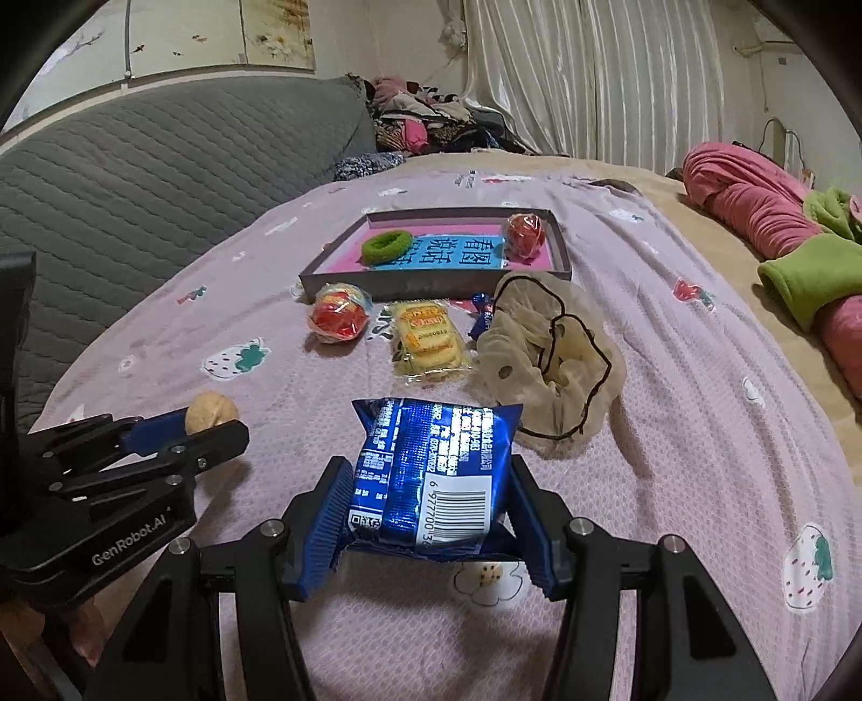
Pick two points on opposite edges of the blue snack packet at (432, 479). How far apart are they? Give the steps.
Physical span ~ 4.9 cm
Opposite edges: (355, 475), (507, 484)
Span in the image = sqrt((507 - 355)**2 + (484 - 475)**2) = 152 px
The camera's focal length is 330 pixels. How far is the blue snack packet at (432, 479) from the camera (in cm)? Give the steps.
Distance from the camera = focal length * physical span / span in the image = 330 * 4.9 / 152 = 10.6 cm
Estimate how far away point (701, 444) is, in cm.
15.4
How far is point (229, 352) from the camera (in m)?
0.292
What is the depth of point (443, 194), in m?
0.630
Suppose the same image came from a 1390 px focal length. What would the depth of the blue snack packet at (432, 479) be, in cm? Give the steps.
Distance from the camera = focal length * physical span / span in the image = 1390 * 4.9 / 152 = 44.8 cm
